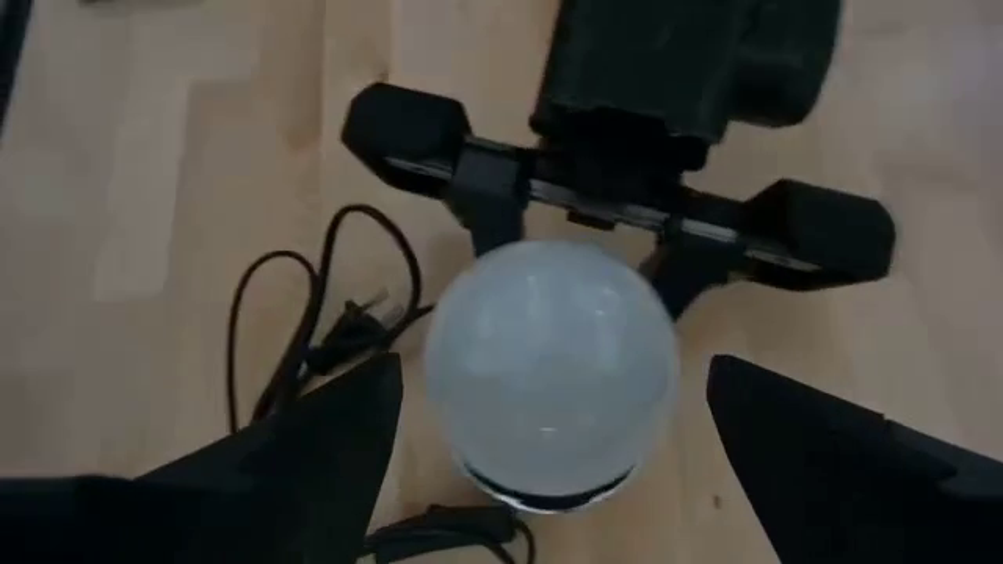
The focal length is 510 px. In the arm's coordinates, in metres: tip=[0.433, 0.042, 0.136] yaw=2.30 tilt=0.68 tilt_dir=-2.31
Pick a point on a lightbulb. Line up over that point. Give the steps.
Lightbulb: at (549, 376)
Going straight down, the gripper lands at: (555, 371)
Gap right in the image: about -0.001 m
Gap up in the image: about -0.003 m
Image right, in the arm's axes = (cos(yaw), sin(yaw)) = (cos(2.30), sin(2.30)) = (-0.666, 0.746)
Image up, in the arm's axes = (-sin(yaw), cos(yaw)) = (-0.746, -0.666)
Move = gap right * image right + gap up * image up = -0.001 * (-0.666, 0.746) + (-0.003) * (-0.746, -0.666) = (0.003, 0.001) m
Goal = tip + move = (0.433, 0.042) + (0.003, 0.001) = (0.436, 0.043) m
Distance to move = sqrt(0.003^2 + 0.001^2) = 0.003 m
Lined up before moving (within 0.02 m)? 0.003 < 0.02, so yes
